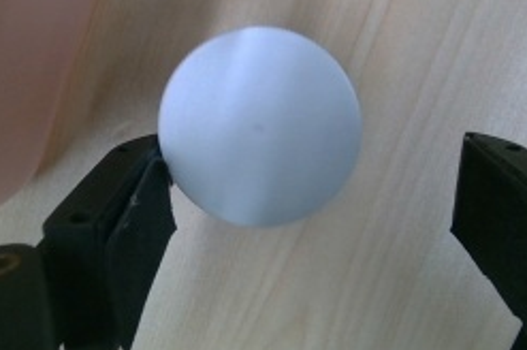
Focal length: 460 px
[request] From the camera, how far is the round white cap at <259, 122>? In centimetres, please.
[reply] 9.2
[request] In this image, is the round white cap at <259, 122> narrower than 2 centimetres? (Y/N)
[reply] N.
